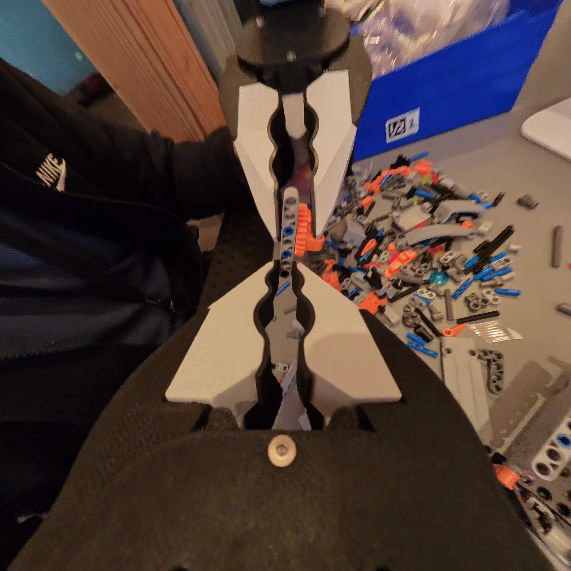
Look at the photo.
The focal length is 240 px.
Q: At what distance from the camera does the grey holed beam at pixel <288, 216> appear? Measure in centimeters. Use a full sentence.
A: From the viewpoint of this photo, the grey holed beam at pixel <288, 216> is 11.2 cm away.
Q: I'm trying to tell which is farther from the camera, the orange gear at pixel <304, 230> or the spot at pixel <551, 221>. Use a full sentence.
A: In this photo, of the orange gear at pixel <304, 230> and the spot at pixel <551, 221>, the more distant one is the spot at pixel <551, 221>.
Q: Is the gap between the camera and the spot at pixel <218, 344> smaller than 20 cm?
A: yes
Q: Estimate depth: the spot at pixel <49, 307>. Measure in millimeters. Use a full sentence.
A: The z-distance from the camera to the spot at pixel <49, 307> is 225 mm.
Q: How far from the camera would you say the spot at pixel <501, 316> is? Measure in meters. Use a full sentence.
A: Looking through the camera, the spot at pixel <501, 316> is about 0.200 m away.
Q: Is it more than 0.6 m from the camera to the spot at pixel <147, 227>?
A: no
